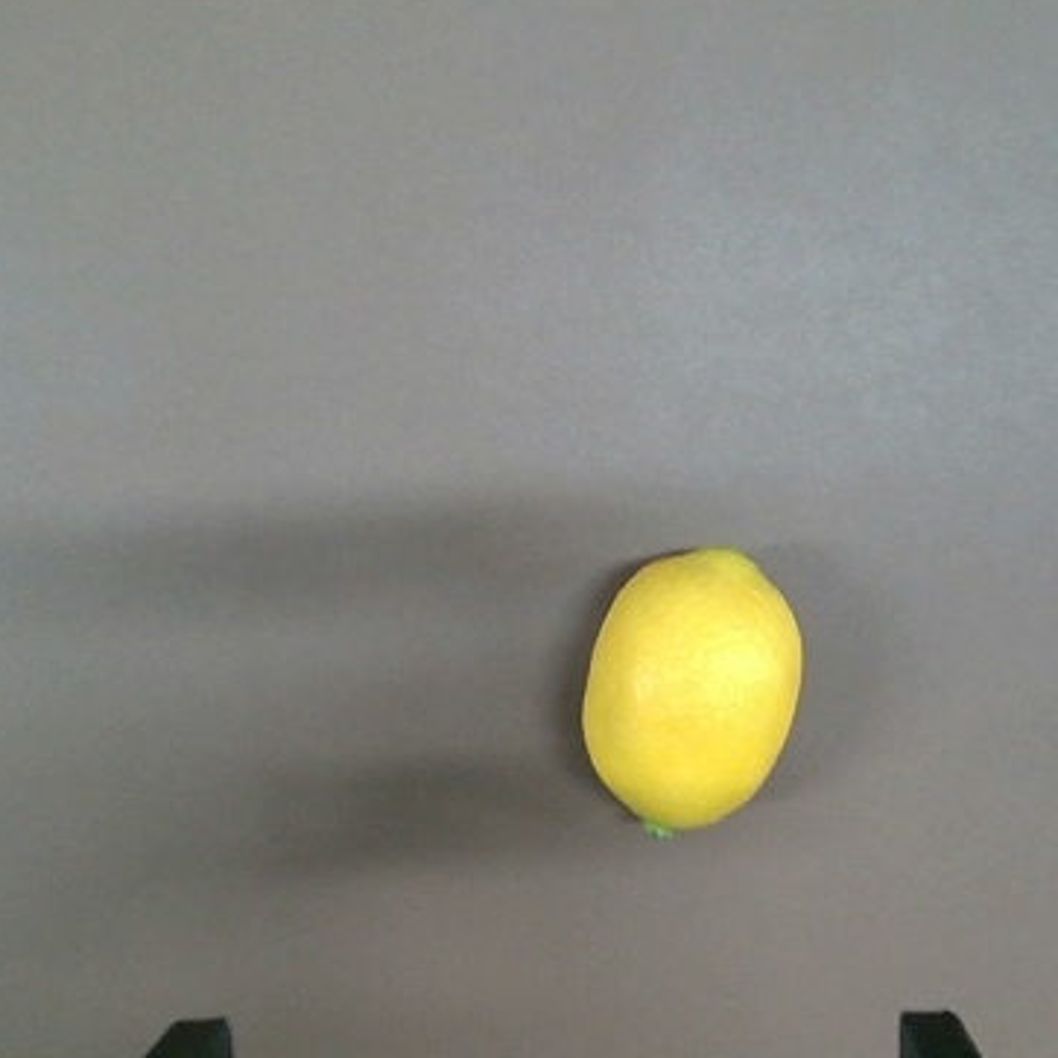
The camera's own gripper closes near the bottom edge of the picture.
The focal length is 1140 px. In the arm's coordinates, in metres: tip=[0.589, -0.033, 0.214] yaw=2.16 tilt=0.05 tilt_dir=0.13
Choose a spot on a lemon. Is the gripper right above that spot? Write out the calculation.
Lemon: at (691, 685)
Spot straight below the gripper: (613, 733)
Offset right in the picture: about 0.021 m
Offset up in the picture: about 0.016 m
Picture right, in the arm's axes = (cos(yaw), sin(yaw)) = (cos(2.16), sin(2.16)) = (-0.556, 0.831)
Picture up, in the arm's axes = (-sin(yaw), cos(yaw)) = (-0.831, -0.556)
Move = offset right * picture right + offset up * picture up = 0.021 * (-0.556, 0.831) + 0.016 * (-0.831, -0.556) = (-0.025, 0.009) m
New position = tip + move = (0.589, -0.033) + (-0.025, 0.009) = (0.564, -0.024) m
Length of the move = sqrt((-0.025)^2 + 0.009^2) = 0.027 m
Lined up (within 0.02 m)? 0.027 >= 0.02, so no
